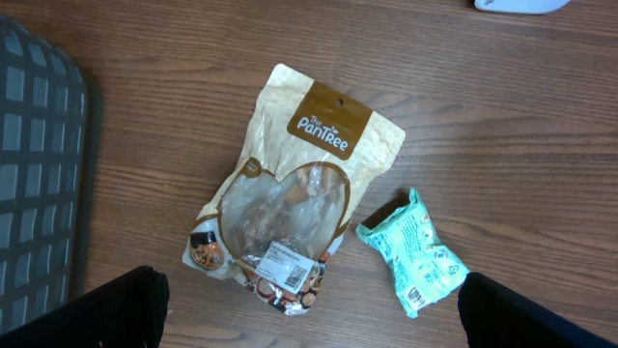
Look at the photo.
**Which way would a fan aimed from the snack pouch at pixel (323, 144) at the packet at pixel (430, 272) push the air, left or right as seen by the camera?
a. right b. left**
a. right

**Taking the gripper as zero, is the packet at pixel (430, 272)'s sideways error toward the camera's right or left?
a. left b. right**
b. right

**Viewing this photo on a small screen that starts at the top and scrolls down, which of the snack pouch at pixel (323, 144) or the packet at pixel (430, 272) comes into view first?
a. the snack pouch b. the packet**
a. the snack pouch

